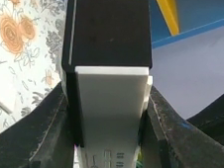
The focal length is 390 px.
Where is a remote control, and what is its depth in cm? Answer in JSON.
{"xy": [111, 136], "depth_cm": 12.7}
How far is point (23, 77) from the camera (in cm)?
41.6
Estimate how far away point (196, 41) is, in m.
0.77
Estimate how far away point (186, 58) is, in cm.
78.3
